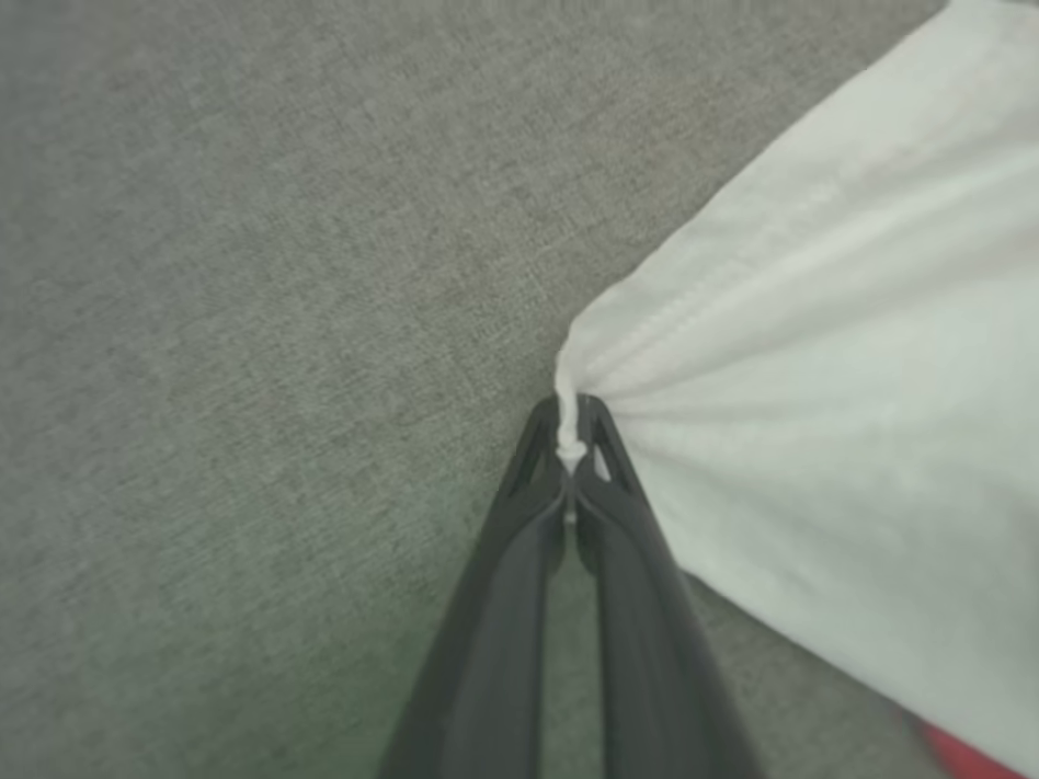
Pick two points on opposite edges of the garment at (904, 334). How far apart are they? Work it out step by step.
Physical span ≈ 12.9 cm
Opposite edges: (904, 41), (904, 706)
Apparent span = 706 - 41 = 665 px
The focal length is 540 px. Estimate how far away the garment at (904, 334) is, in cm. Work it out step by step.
Depth = focal length × physical span / apparent span = 540 × 12.9 / 665 = 10.5 cm
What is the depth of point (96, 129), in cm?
10.1
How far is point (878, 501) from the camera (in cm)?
9.5
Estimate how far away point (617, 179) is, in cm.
10.0
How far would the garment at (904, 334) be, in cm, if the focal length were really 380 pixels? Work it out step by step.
Depth = focal length × physical span / apparent span = 380 × 12.9 / 665 = 7.4 cm
